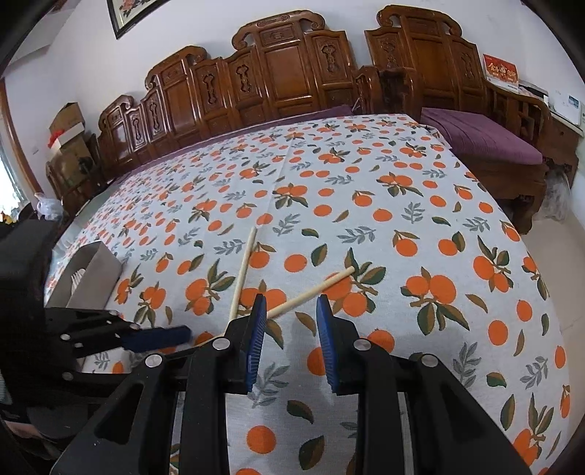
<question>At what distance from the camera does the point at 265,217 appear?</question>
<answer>26.9 cm.</answer>
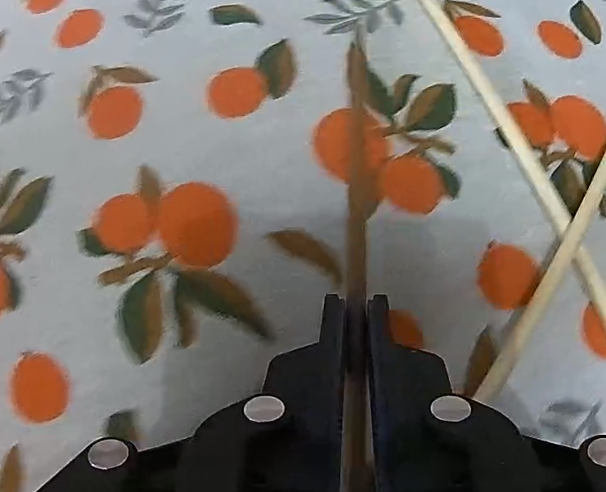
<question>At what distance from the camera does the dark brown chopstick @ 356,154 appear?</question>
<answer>15.5 cm.</answer>
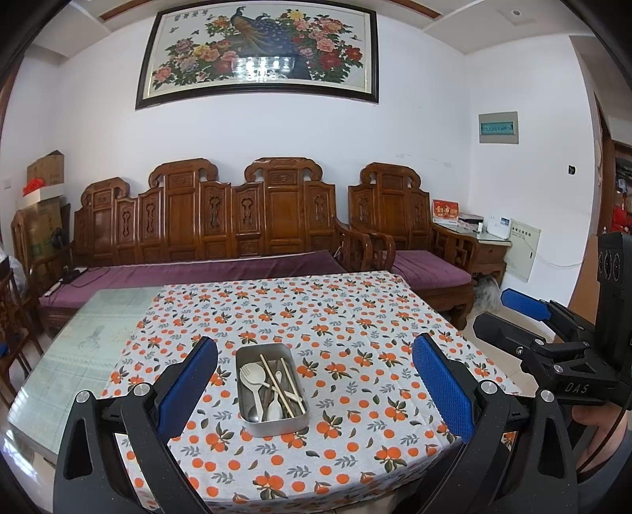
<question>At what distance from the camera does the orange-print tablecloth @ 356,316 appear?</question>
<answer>74.7 cm.</answer>
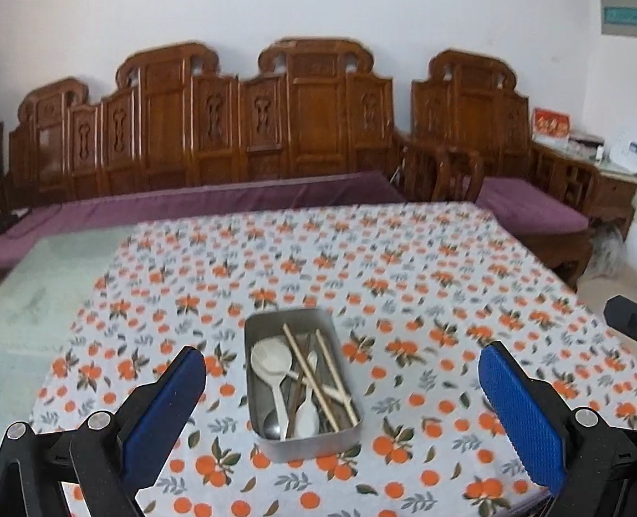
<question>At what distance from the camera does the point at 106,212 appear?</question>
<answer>124.8 cm.</answer>
